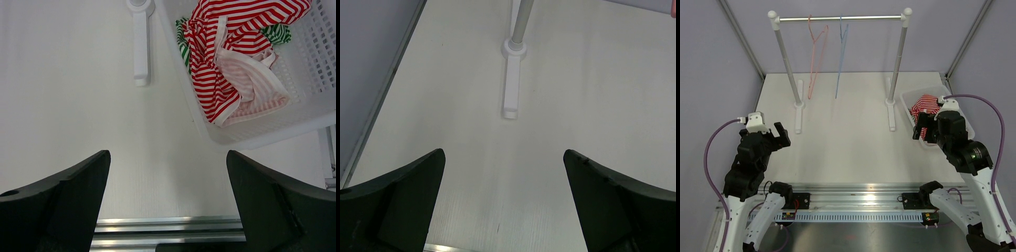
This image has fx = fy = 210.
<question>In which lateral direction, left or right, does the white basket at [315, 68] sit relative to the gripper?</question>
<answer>Right</answer>
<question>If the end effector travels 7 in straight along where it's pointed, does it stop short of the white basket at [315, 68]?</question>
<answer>Yes</answer>
